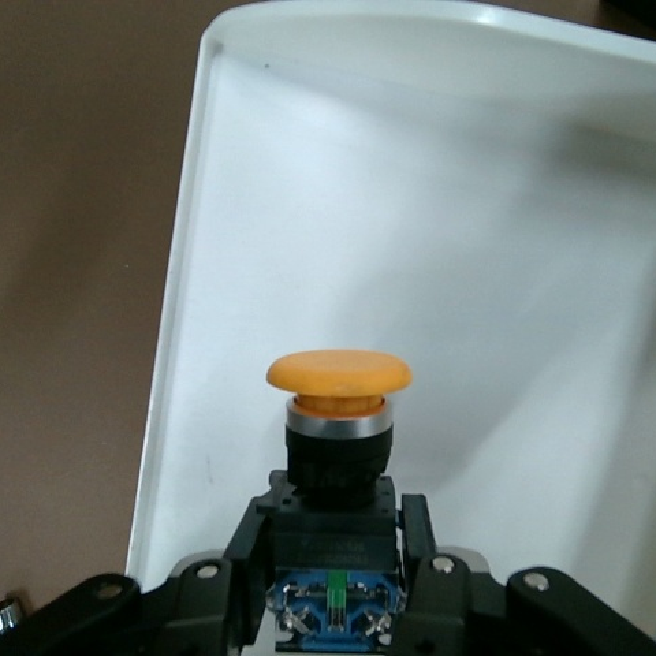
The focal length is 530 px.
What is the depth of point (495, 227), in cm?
18.7
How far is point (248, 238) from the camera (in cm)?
18.6
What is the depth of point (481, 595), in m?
0.111
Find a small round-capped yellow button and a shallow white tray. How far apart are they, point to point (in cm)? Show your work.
Small round-capped yellow button: pixel (334, 381), depth ≈ 13.5 cm
Shallow white tray: pixel (537, 208), depth ≈ 18.6 cm
Difference in the image plane ≈ 8.8 cm
Depth difference = 18.6 − 13.5 = 5.1 cm
Distance = √(difference in the image plane² + depth difference²) = √(8.8² + 5.1²) = 10.2 cm
